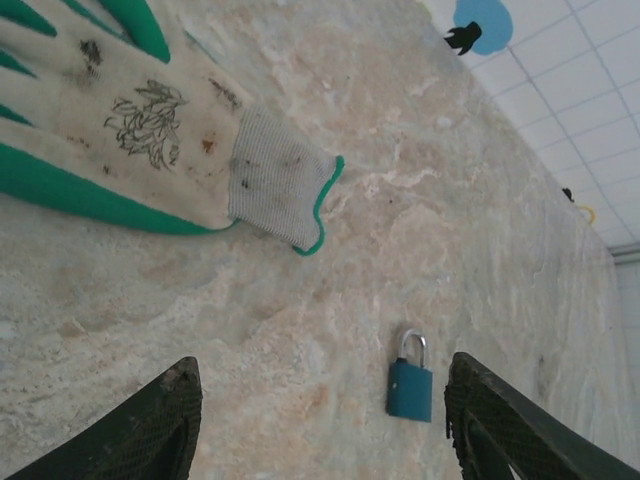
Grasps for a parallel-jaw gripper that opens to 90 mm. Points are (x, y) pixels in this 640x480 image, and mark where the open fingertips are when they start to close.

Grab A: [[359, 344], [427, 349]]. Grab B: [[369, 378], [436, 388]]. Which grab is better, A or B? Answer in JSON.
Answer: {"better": "B", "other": "slips"}

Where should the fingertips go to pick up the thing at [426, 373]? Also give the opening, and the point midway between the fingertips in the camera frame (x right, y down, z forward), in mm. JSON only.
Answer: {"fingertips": [[365, 370], [440, 410]], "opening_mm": 87, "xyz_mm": [61, 104, 271]}

